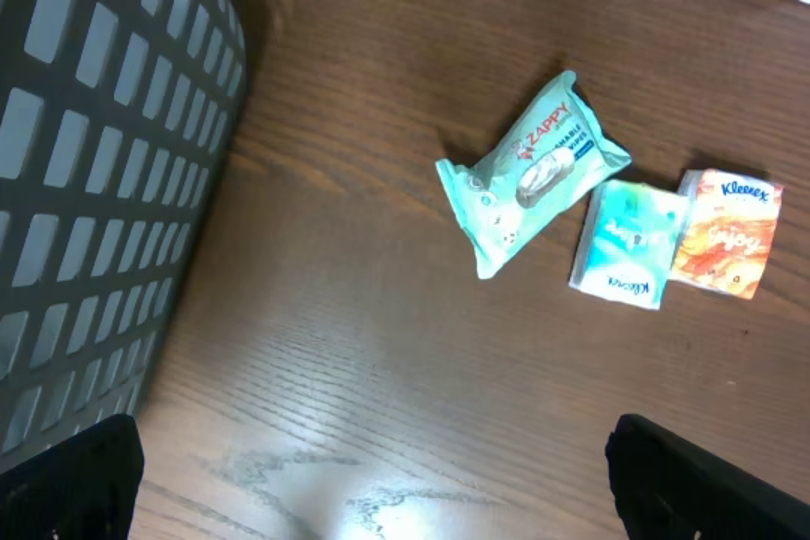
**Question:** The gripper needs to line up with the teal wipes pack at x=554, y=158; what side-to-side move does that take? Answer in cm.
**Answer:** Seen from the wrist camera, the teal wipes pack at x=554, y=158 is offset from the fingertips by 11.2 centimetres right.

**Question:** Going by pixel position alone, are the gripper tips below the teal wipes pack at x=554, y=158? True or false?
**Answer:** True.

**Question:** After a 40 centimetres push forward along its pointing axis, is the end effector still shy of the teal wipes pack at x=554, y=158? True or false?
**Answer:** false

